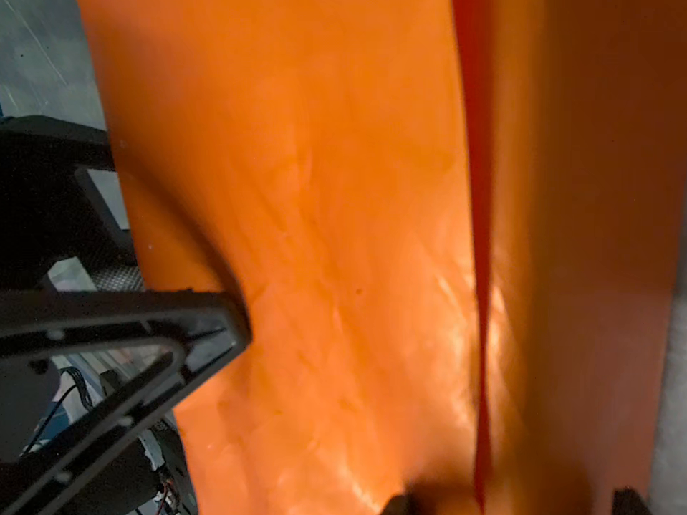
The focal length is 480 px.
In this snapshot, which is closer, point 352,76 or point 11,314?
point 352,76

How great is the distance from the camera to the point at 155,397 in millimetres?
139

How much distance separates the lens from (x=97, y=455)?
14.1 cm

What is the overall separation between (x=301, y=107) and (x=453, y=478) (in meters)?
0.06

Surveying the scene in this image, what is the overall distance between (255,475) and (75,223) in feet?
0.36

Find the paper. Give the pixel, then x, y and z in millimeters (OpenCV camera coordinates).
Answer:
(277,122), at (-10, -23, 96)

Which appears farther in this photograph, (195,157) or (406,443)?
(195,157)

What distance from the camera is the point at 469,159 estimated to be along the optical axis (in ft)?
0.21

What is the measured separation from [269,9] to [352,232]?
37 mm

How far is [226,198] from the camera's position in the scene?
122 mm

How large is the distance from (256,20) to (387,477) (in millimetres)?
81

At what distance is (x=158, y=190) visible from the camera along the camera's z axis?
141 mm

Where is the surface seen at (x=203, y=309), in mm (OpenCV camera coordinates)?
(-28, 11, 126)

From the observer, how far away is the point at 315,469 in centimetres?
11.7

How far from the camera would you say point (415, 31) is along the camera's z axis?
63mm

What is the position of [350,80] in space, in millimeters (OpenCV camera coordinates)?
(2, -25, 76)

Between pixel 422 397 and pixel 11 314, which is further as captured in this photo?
pixel 11 314

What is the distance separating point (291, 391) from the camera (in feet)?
0.39
